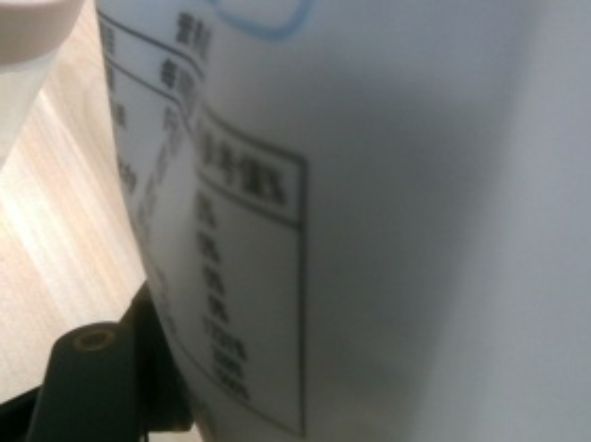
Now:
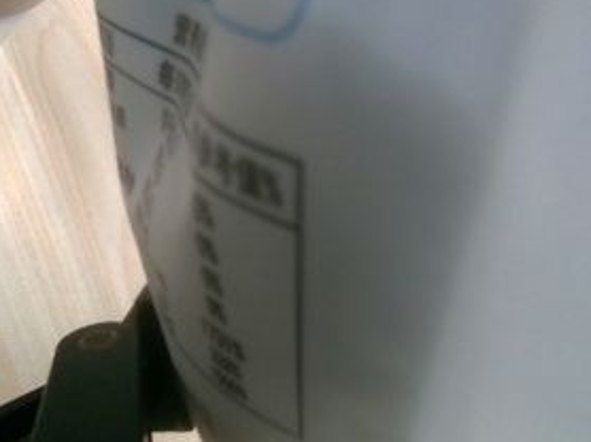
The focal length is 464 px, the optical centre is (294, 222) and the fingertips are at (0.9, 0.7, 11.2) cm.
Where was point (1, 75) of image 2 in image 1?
[54, 130]
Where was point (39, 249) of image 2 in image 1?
[106, 276]
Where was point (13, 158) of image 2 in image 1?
[74, 200]
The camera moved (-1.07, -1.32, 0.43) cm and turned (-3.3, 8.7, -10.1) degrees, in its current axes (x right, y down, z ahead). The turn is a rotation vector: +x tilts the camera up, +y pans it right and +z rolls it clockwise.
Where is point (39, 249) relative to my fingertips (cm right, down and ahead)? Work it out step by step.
Match in image 1: (106, 276)
Lens distortion: small
With the camera's turn undone = (106, 276) rotated by (3.3, -8.7, 10.1) degrees = (14, 210)
Shift in y = 210 − 249 = -39 px
Pixels from centre = 210 − 222 = -12 px
Depth = (focal length × move down − pixels from centre × move ahead) / shift = (464 × (-1.32) − (-12) × 0.43) / (-39) = (-612.48 − (-5.16)) / (-39) = -607.32 / (-39) = 15.6 cm
Right of the camera = (x − centre x) × depth / focal length = (39 − 294) × 15.6 / 464 = -8.6 cm
Down from the camera = (y − centre y) × depth / focal length = (249 − 222) × 15.6 / 464 = 0.9 cm
From the fingertips = (right, down, depth) − fingertips = (-8.6, 0.9, 15.6) − (0.9, 0.7, 11.2) = (-9.5, 0.2, 4.4) cm
Between the fingers? no
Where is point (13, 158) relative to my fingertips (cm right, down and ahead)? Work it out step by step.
Match in image 1: (74, 200)
Lens distortion: small
With the camera's turn undone = (74, 200) rotated by (3.3, -8.7, 10.1) degrees = (-11, 121)
Shift in y = 121 − 158 = -37 px
Pixels from centre = 121 − 222 = -101 px
Depth = (focal length × move down − pixels from centre × move ahead) / shift = (464 × (-1.32) − (-101) × 0.43) / (-37) = (-612.48 − (-43.43)) / (-37) = -569.05 / (-37) = 15.4 cm
Right of the camera = (x − centre x) × depth / focal length = (13 − 294) × 15.4 / 464 = -9.3 cm
Down from the camera = (y − centre y) × depth / focal length = (158 − 222) × 15.4 / 464 = -2.1 cm
From the fingertips = (right, down, depth) − fingertips = (-9.3, -2.1, 15.4) − (0.9, 0.7, 11.2) = (-10.2, -2.8, 4.2) cm
Between the fingers? no
